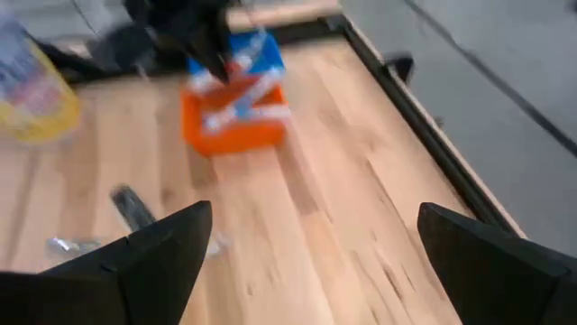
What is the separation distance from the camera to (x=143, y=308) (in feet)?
0.220

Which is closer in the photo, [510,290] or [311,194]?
[510,290]

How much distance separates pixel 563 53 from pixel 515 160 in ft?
3.869

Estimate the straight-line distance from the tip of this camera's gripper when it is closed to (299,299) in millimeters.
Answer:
262

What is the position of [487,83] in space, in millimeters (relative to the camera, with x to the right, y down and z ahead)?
(1295, -519, 1896)

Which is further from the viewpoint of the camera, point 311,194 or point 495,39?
point 495,39

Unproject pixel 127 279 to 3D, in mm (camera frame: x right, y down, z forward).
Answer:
(-34, 24, 61)

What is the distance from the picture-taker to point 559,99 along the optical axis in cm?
179.6

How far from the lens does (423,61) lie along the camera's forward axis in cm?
201.3

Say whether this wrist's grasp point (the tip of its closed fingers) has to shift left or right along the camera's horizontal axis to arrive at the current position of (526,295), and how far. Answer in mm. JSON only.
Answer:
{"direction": "right", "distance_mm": 42}

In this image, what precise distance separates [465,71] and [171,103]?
207.1 cm

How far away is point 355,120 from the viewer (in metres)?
0.493

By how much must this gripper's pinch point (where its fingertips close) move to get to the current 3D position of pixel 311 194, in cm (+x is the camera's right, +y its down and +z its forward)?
(2.2, 2.5, 30.3)

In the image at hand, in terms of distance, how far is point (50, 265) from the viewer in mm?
356

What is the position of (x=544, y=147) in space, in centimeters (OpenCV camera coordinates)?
(139.9, -8.6, 159.2)

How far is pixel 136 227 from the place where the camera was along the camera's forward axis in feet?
1.256

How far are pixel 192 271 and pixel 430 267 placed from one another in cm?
34.3

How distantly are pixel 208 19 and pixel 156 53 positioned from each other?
341 mm

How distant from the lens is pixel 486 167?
59.95 inches

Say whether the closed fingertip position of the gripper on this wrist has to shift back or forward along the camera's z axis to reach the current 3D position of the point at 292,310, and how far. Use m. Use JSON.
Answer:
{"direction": "forward", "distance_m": 0.218}

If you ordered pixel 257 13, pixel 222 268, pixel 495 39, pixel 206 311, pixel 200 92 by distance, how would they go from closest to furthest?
pixel 206 311
pixel 222 268
pixel 200 92
pixel 257 13
pixel 495 39

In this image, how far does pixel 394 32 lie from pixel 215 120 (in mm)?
2201

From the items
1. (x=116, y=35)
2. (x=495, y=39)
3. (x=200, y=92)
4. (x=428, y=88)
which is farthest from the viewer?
(x=495, y=39)

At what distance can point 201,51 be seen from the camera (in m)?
0.281

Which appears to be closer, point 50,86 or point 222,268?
point 222,268

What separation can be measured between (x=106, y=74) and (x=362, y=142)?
48.5 cm

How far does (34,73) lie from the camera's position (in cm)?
39.3
